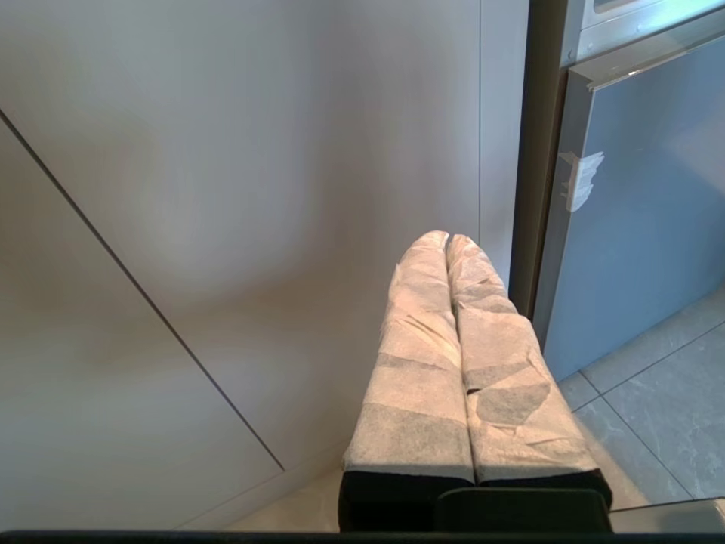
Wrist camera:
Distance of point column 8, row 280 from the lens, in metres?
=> 0.506 metres
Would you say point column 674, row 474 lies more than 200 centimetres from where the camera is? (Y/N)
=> N
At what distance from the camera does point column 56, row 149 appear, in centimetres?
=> 44.7 centimetres
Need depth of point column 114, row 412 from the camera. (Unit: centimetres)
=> 68.4 centimetres
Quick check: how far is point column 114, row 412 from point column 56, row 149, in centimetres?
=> 38.1 centimetres
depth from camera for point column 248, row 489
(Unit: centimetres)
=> 98.9 centimetres
